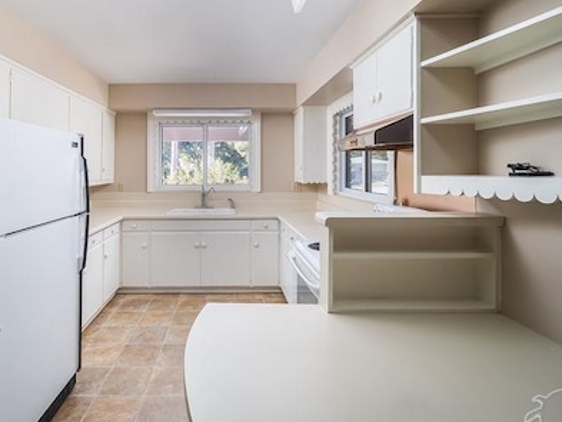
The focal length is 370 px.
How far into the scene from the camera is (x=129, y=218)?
3.78m

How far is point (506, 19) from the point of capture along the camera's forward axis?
5.02 ft

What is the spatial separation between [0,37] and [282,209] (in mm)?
3351

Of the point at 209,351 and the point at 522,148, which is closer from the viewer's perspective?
the point at 209,351

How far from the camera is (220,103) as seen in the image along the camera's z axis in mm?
4081

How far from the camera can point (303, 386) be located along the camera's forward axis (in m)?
1.07

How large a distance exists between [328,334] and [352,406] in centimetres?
41

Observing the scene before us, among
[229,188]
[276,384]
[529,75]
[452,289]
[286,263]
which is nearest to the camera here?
[276,384]

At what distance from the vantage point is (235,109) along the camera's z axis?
4.12 metres

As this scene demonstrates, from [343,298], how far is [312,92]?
7.50 ft

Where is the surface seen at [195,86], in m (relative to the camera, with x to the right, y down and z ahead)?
(-1.01, -1.44, 4.00)

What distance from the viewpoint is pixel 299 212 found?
458cm

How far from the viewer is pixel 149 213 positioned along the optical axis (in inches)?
163

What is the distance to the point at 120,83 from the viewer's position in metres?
3.84

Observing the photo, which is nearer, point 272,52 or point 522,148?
point 522,148

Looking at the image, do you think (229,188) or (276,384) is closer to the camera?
(276,384)

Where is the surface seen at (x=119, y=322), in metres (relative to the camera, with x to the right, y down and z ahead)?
(-1.48, 1.00, 3.21)

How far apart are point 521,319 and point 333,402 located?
0.96 meters

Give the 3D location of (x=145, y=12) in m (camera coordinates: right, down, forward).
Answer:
(-0.87, -1.26, 2.12)

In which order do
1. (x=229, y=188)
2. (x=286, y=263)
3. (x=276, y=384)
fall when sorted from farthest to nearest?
1. (x=229, y=188)
2. (x=286, y=263)
3. (x=276, y=384)

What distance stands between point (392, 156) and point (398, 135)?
2.84 ft

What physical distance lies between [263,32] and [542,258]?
211 cm

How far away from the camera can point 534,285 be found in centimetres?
151
